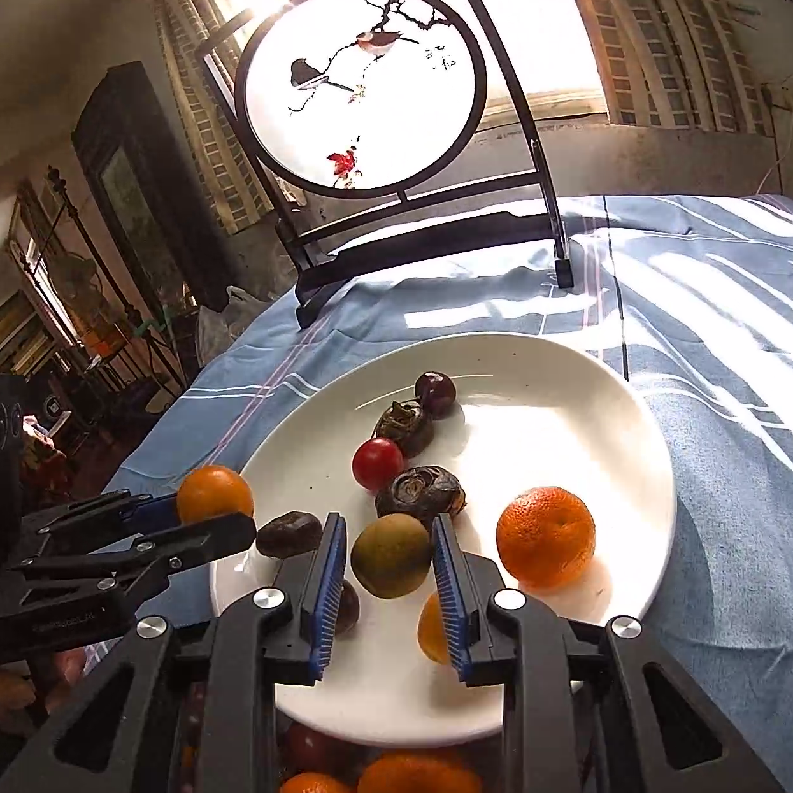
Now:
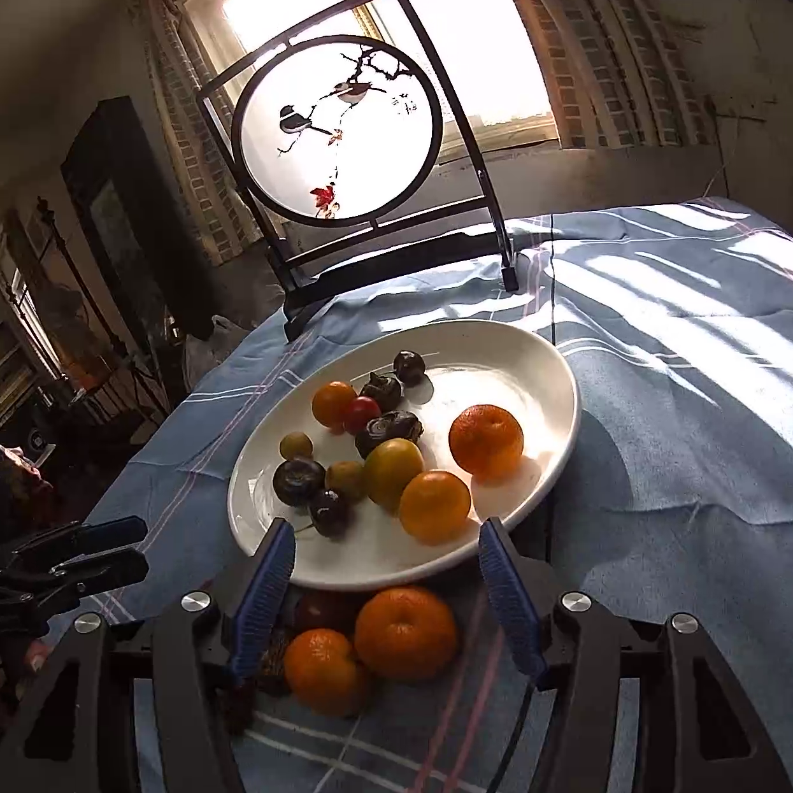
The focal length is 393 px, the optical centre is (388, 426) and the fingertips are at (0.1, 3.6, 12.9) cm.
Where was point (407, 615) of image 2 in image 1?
[420, 790]
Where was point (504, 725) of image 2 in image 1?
out of view
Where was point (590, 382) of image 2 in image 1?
[677, 445]
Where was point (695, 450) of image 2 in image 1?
[788, 560]
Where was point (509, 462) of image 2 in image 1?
[575, 573]
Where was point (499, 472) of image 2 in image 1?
[558, 584]
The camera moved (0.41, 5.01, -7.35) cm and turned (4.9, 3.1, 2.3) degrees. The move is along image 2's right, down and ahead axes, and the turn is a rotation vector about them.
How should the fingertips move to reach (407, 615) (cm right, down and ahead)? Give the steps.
In image 1: (420, 790)
Lens distortion: too large to triangulate
Estimated depth ≈ 15.1 cm
Right of the camera ≈ 0.8 cm
Down from the camera ≈ 7.9 cm
Offset = (right, down, depth) − fingertips = (0.8, 7.9, 15.1) − (0.1, 3.6, 12.9) = (0.7, 4.3, 2.2) cm
Between the fingers? no
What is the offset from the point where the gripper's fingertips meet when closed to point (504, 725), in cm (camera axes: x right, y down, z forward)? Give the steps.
In image 1: out of view, so can't triangulate
Estimated depth ≈ 12.3 cm
Right of the camera ≈ 4.8 cm
Down from the camera ≈ 12.5 cm
Offset = (right, down, depth) − fingertips = (4.8, 12.5, 12.3) − (0.1, 3.6, 12.9) = (4.7, 8.9, -0.6) cm
Between the fingers? no
